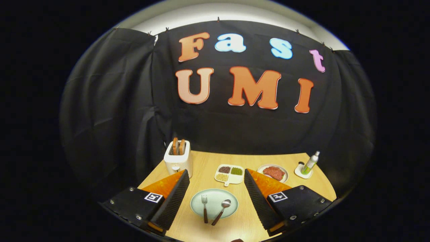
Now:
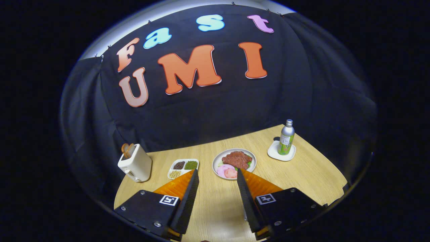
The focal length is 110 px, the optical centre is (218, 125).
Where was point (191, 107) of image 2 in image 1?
[245, 121]
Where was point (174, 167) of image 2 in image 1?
[219, 170]
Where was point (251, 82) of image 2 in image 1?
[296, 115]
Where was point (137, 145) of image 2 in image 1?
[187, 142]
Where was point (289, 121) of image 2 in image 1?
[318, 152]
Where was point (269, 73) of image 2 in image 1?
[310, 110]
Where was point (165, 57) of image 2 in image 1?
[238, 69]
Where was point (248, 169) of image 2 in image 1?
[281, 180]
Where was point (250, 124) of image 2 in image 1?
[283, 147]
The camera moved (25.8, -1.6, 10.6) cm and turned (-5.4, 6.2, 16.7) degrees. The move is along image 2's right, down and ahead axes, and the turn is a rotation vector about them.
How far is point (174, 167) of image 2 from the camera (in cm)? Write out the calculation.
Match in image 1: (219, 170)
Lens distortion: too large to triangulate
Estimated depth ~ 53.4 cm
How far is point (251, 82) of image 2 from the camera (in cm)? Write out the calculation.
Match in image 1: (296, 115)
Lens distortion: too large to triangulate
Estimated depth ~ 61.4 cm
